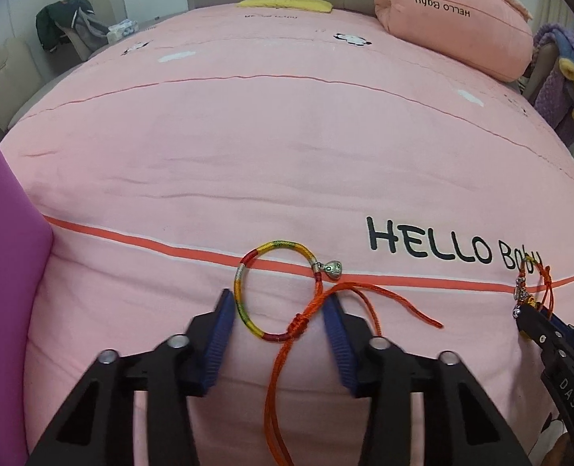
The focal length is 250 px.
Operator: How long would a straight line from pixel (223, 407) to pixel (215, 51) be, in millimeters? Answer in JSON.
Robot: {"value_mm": 490}
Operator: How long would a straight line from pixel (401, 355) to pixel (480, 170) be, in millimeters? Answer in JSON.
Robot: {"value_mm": 230}
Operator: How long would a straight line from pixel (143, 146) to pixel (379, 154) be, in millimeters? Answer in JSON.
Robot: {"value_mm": 203}
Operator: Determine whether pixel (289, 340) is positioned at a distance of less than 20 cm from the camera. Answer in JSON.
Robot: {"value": true}
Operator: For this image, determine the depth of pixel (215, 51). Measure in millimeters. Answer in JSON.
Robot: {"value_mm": 340}
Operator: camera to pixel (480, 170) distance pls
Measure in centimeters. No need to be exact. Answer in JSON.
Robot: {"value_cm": 19}
